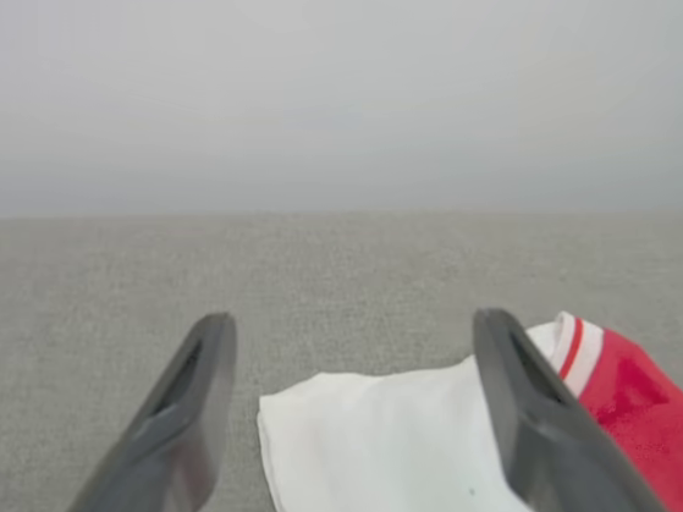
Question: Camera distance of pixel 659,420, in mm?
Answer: Estimated at 211 millimeters.

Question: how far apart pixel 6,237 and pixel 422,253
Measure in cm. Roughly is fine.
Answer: Estimated: 22 centimeters.

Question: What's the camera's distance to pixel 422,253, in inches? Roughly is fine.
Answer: Approximately 13 inches.

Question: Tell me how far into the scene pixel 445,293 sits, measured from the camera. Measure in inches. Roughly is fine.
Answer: 12 inches.

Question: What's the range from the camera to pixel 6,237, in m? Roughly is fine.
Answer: It's 0.32 meters away.

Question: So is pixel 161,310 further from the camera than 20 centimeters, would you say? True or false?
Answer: True.

